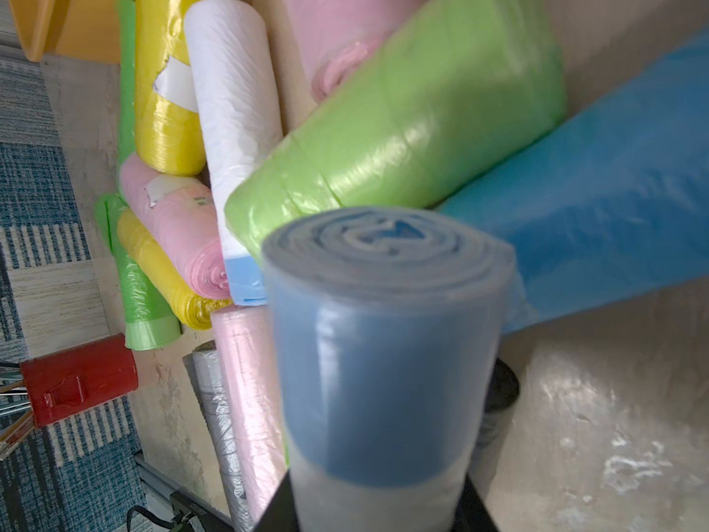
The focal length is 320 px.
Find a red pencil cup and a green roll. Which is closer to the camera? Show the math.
Red pencil cup: pixel (77, 378), depth ≈ 45.5 cm
Green roll: pixel (454, 96), depth ≈ 8.7 cm
Depths: 8.7 < 45.5
Closer to the camera: green roll
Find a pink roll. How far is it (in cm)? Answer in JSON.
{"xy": [170, 202], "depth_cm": 22.0}
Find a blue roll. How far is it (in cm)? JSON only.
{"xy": [684, 180], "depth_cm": 6.7}
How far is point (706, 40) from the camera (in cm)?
6.4
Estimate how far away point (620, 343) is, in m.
0.11
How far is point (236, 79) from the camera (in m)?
0.17
